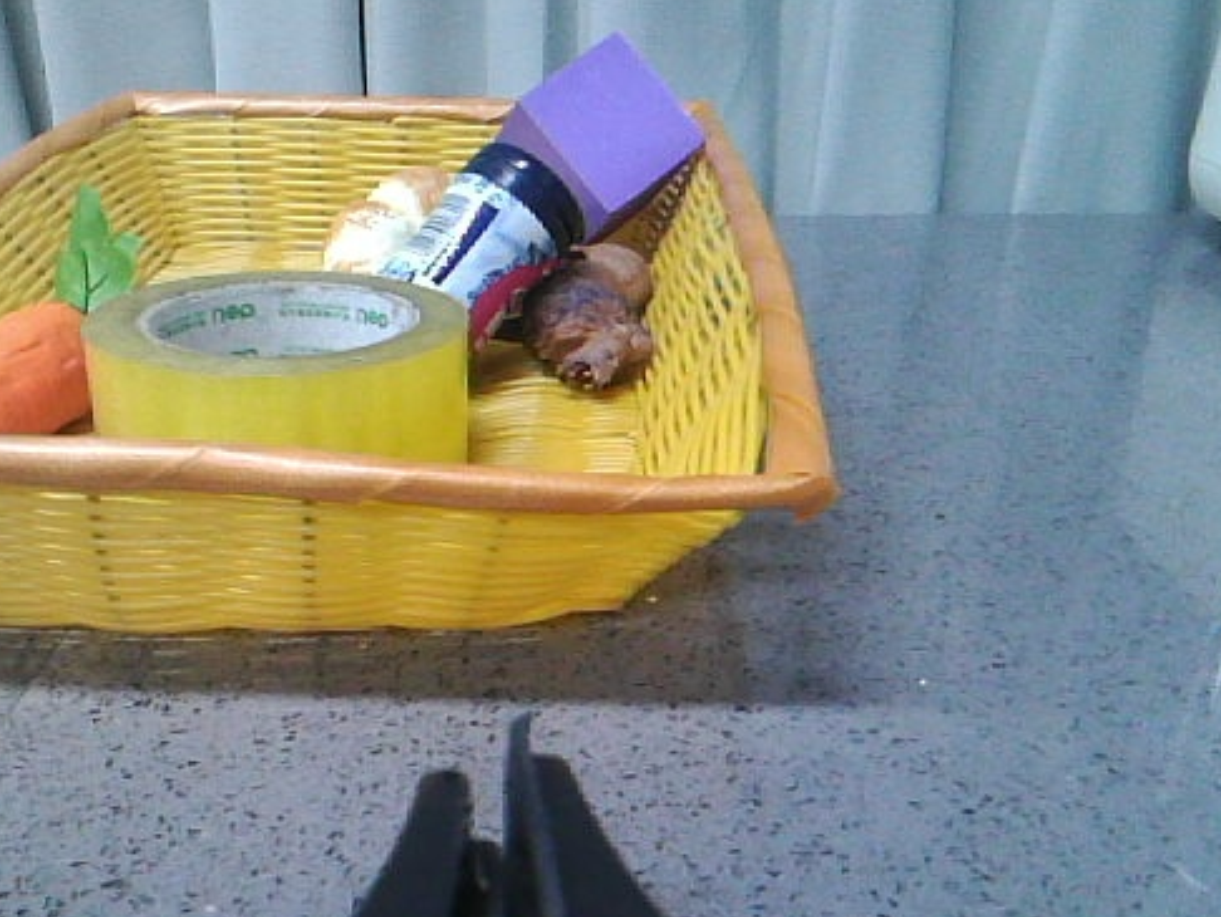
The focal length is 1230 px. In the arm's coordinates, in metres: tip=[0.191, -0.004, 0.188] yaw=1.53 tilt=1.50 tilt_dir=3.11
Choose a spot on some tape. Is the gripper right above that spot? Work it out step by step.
Tape: pixel (340, 363)
Where the gripper would land: below the picture
Gap right in the picture ≈ -0.041 m
Gap up in the picture ≈ 0.217 m
Picture right, in the arm's axes = (cos(yaw), sin(yaw)) = (cos(1.53), sin(1.53)) = (0.041, 0.999)
Picture up, in the arm's axes = (-sin(yaw), cos(yaw)) = (-0.999, 0.041)
Move = gap right × picture right + gap up × picture up = -0.041 × (0.041, 0.999) + 0.217 × (-0.999, 0.041) = (-0.218, -0.032) m
New position = tip + move = (0.191, -0.004) + (-0.218, -0.032) = (-0.027, -0.036) m
Distance to move = √((-0.218)² + (-0.032)²) = 0.220 m
Lined up (within 0.02 m)? 0.220 ≥ 0.02, so no
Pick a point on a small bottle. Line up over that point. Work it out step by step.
Small bottle: pixel (508, 219)
Where the gripper would land: below the picture
Gap right in the picture ≈ 0.005 m
Gap up in the picture ≈ 0.341 m
Picture right, in the arm's axes = (cos(yaw), sin(yaw)) = (cos(1.53), sin(1.53)) = (0.041, 0.999)
Picture up, in the arm's axes = (-sin(yaw), cos(yaw)) = (-0.999, 0.041)
Move = gap right × picture right + gap up × picture up = 0.005 × (0.041, 0.999) + 0.341 × (-0.999, 0.041) = (-0.340, 0.019) m
New position = tip + move = (0.191, -0.004) + (-0.340, 0.019) = (-0.149, 0.015) m
Distance to move = √((-0.340)² + 0.019²) = 0.341 m
Already lined up (within 0.02 m)? 0.341 ≥ 0.02, so no
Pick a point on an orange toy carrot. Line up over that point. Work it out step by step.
Orange toy carrot: pixel (16, 383)
Where the gripper would land: below the picture
Gap right in the picture ≈ -0.145 m
Gap up in the picture ≈ 0.263 m
Picture right, in the arm's axes = (cos(yaw), sin(yaw)) = (cos(1.53), sin(1.53)) = (0.041, 0.999)
Picture up, in the arm's axes = (-sin(yaw), cos(yaw)) = (-0.999, 0.041)
Move = gap right × picture right + gap up × picture up = -0.145 × (0.041, 0.999) + 0.263 × (-0.999, 0.041) = (-0.269, -0.134) m
New position = tip + move = (0.191, -0.004) + (-0.269, -0.134) = (-0.078, -0.138) m
Distance to move = √((-0.269)² + (-0.134)²) = 0.301 m
Already lined up (within 0.02 m)? 0.301 ≥ 0.02, so no
